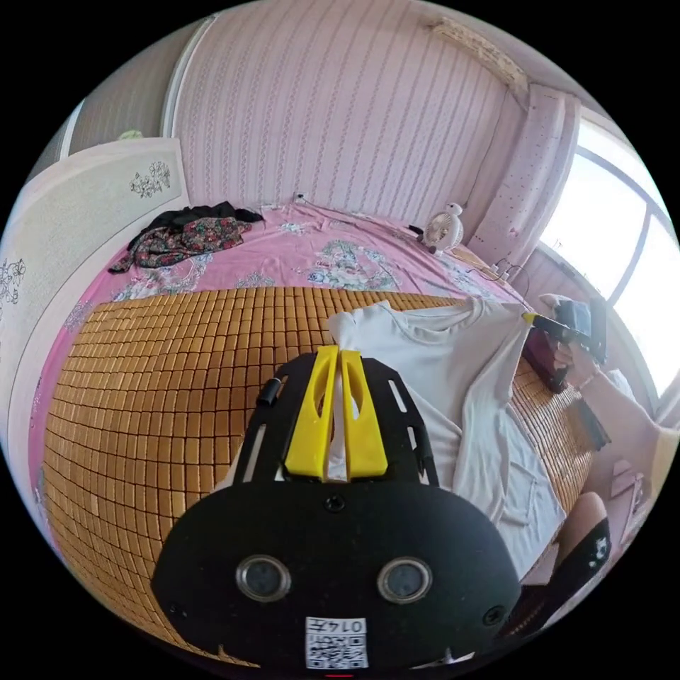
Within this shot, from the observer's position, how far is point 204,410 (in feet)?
0.912

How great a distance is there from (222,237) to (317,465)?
90.2 centimetres

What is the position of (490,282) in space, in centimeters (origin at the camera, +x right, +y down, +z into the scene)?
(98.5, -41.6, 107.2)

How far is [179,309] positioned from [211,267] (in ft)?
0.726

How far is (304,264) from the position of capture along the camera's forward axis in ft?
2.166

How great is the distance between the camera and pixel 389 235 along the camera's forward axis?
1116mm

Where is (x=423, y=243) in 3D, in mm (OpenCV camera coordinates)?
(532, -666, 1140)

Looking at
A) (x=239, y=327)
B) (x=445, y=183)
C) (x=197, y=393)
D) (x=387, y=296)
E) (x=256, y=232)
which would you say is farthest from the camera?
(x=445, y=183)

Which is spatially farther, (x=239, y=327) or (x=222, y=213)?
(x=222, y=213)

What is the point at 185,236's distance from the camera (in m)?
0.575

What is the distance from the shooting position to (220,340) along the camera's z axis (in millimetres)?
378

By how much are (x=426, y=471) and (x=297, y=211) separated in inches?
57.71

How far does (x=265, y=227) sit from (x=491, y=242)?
2196 millimetres

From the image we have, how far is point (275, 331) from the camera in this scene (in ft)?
1.387

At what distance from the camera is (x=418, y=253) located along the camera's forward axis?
3.297 ft

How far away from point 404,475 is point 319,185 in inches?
71.84

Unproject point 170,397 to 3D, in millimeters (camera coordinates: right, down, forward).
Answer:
(-310, 94, 272)

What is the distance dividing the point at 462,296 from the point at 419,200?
53.94 inches

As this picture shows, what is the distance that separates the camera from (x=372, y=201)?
147.1 centimetres

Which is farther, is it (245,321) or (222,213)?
(222,213)

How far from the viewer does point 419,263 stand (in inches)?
35.28

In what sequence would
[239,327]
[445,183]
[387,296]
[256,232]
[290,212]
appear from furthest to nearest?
1. [445,183]
2. [290,212]
3. [256,232]
4. [387,296]
5. [239,327]

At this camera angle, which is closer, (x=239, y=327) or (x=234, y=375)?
(x=234, y=375)
